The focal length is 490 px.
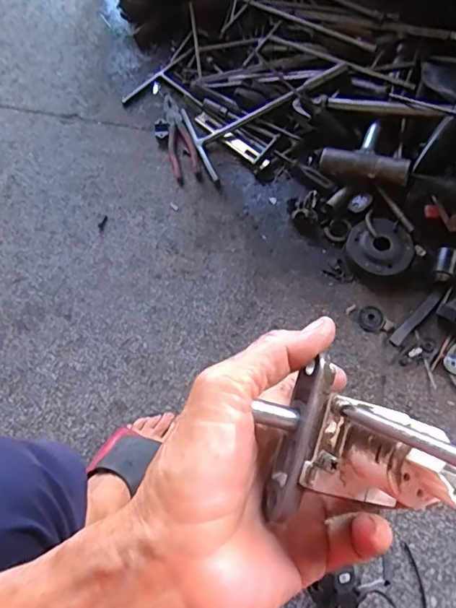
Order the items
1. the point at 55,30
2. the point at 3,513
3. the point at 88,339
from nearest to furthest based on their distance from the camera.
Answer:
the point at 3,513
the point at 88,339
the point at 55,30

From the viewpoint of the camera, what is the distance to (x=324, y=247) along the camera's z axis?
807 millimetres

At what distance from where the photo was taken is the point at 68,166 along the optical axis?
890 millimetres

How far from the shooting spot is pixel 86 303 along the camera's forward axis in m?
0.772

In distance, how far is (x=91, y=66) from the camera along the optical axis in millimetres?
1016

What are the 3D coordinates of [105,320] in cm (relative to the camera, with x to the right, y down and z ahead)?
(-19.2, 2.6, 76.5)

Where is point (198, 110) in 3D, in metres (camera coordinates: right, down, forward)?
(-0.057, -0.371, 0.931)

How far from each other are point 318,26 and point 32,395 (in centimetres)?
84.1

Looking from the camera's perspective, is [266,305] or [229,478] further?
[266,305]

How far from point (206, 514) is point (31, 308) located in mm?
674

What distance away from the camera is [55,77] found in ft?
3.279

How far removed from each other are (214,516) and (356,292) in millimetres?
638

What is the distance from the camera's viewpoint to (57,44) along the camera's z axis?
1.052 meters

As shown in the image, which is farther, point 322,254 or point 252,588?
point 322,254

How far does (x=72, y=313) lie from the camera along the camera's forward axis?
0.762 metres

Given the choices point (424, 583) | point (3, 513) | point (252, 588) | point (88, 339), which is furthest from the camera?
point (88, 339)

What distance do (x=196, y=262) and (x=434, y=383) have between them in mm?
411

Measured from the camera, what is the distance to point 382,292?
2.524ft

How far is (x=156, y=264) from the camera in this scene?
802mm

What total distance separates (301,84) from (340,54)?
11.0 cm

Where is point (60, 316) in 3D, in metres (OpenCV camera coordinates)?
(-0.262, 0.020, 0.759)

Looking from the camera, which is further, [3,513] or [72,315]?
[72,315]

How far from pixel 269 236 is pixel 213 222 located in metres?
0.099
